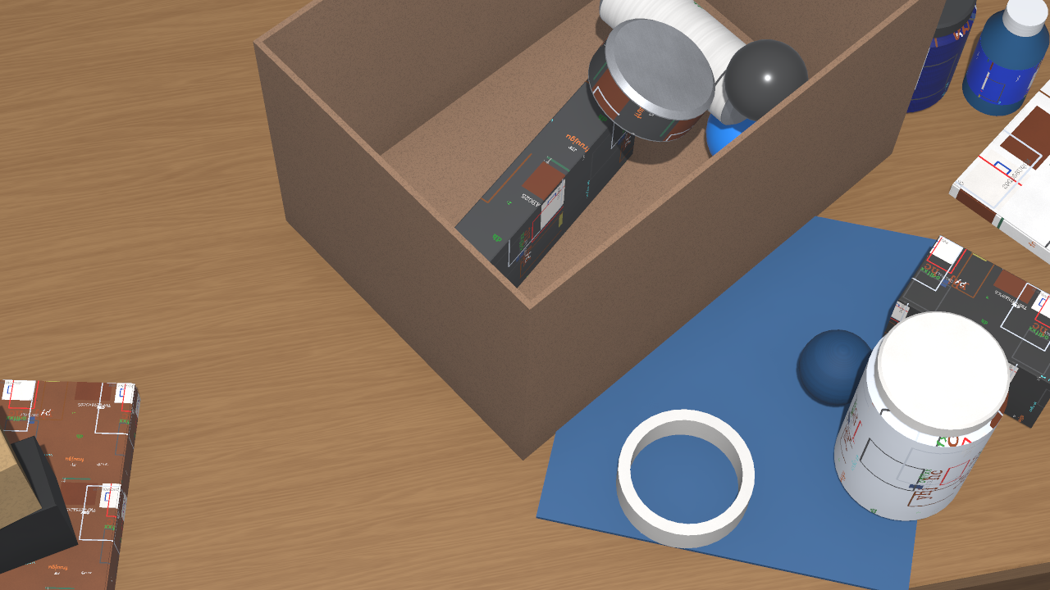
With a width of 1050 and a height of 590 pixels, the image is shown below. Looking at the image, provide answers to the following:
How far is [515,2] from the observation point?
4.469 feet

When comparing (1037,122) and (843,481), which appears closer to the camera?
(843,481)

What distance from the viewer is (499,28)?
137.3cm

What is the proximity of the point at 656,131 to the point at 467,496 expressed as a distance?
0.28 meters

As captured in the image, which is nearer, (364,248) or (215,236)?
(364,248)

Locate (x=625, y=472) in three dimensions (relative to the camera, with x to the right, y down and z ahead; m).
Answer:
(0.068, 0.120, 1.230)

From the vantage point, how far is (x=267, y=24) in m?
1.44

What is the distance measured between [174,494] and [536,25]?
0.46 meters

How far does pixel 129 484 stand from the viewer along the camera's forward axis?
124.8 cm

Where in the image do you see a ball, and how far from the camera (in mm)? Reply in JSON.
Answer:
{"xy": [833, 365], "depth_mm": 1243}

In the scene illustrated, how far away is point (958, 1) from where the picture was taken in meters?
1.32

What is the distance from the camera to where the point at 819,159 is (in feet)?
4.17

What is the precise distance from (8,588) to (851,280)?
2.049ft

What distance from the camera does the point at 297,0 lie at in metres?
1.45

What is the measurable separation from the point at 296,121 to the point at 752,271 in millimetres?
360

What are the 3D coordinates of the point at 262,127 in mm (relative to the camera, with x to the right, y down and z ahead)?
(-200, -128, 1391)

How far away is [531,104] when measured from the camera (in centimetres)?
140.2

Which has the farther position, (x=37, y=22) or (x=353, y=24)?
(x=37, y=22)
